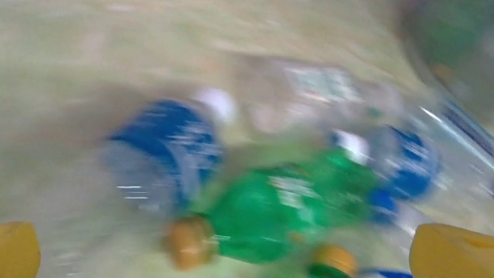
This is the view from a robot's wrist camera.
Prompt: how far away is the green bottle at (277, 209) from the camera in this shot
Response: 23.2 cm

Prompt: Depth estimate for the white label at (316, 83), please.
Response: 30.1 cm

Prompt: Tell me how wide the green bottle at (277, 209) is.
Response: 5.5 cm

